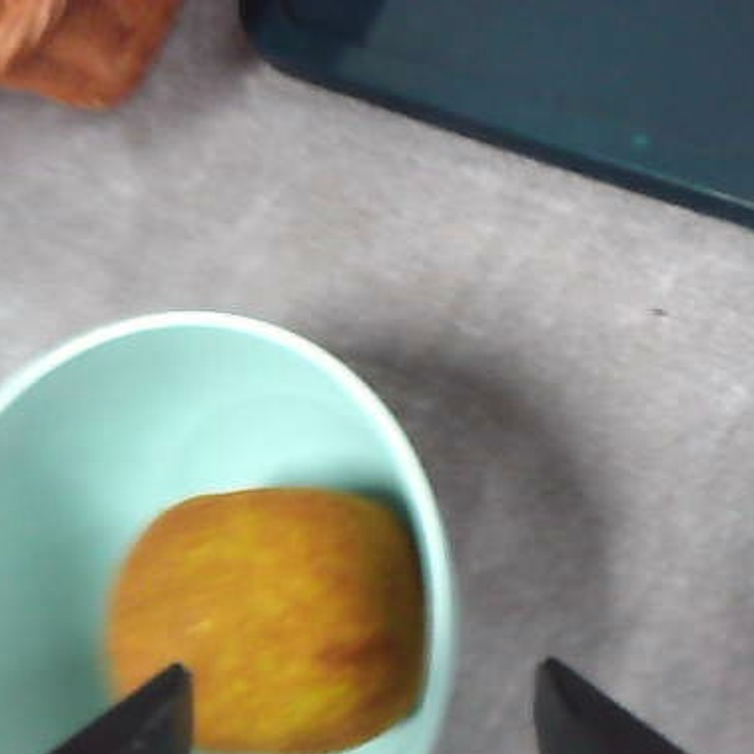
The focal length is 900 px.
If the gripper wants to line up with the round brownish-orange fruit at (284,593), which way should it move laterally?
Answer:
left
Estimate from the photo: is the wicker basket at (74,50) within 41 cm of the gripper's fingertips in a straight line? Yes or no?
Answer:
yes
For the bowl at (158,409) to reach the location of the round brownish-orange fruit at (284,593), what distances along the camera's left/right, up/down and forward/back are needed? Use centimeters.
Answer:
right: 3.2 cm, down: 3.7 cm, back: 3.9 cm
